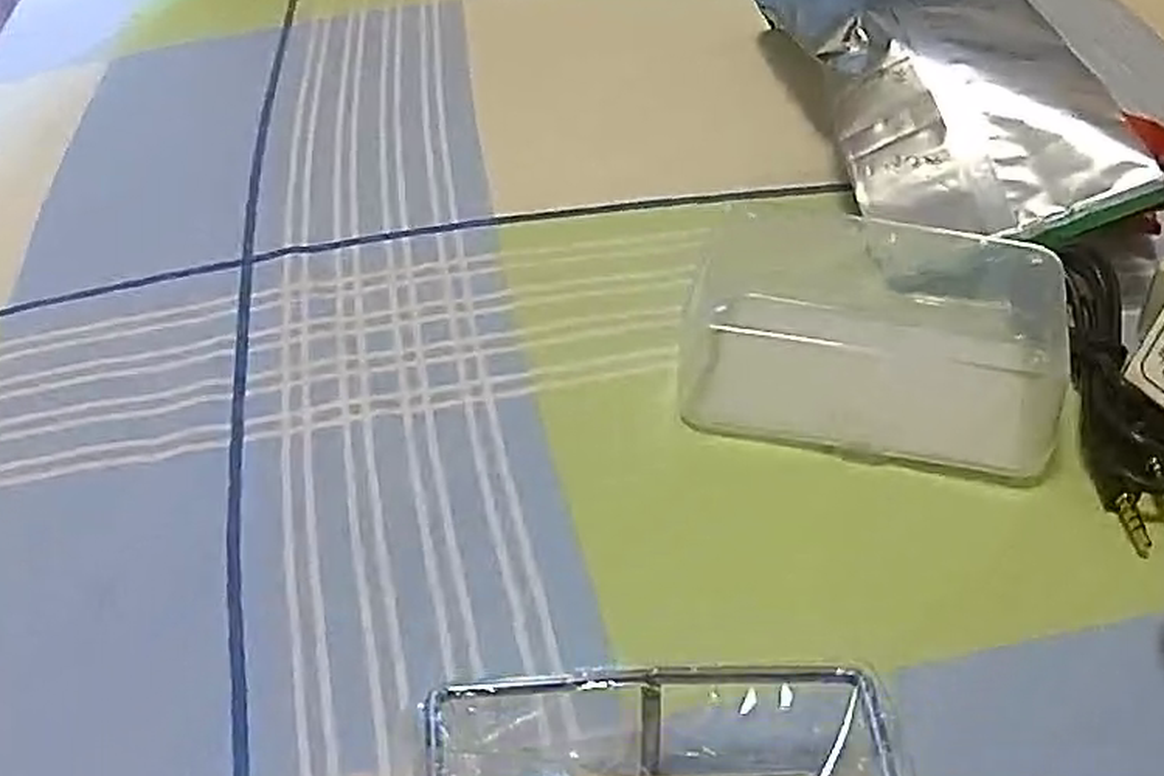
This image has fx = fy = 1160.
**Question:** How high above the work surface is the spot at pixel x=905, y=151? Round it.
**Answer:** 2 cm

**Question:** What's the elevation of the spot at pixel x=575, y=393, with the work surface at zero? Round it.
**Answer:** 0 cm

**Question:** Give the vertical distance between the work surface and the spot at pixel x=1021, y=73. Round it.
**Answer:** 4 cm

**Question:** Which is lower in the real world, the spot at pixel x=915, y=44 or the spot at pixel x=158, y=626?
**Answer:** the spot at pixel x=158, y=626

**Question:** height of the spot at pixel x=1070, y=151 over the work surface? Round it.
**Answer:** 3 cm

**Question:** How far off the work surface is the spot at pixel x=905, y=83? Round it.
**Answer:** 3 cm

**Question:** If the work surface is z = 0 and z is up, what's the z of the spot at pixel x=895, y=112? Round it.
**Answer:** 3 cm

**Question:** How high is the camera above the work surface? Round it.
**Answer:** 18 cm

